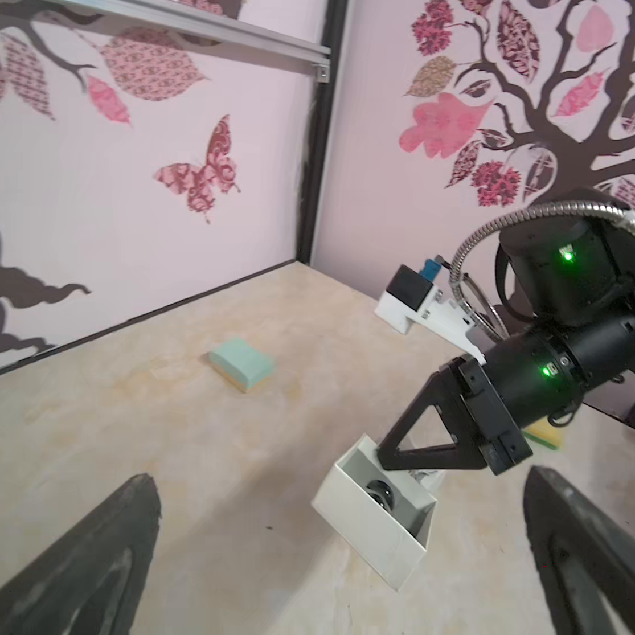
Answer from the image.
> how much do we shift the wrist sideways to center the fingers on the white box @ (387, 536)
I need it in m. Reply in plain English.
The side offset from the fingertips to the white box @ (387, 536) works out to 0.030m right.
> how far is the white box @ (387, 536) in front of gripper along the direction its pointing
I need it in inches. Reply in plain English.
Looking down the gripper's axis, the fingertips are behind the white box @ (387, 536) by 3.1in.
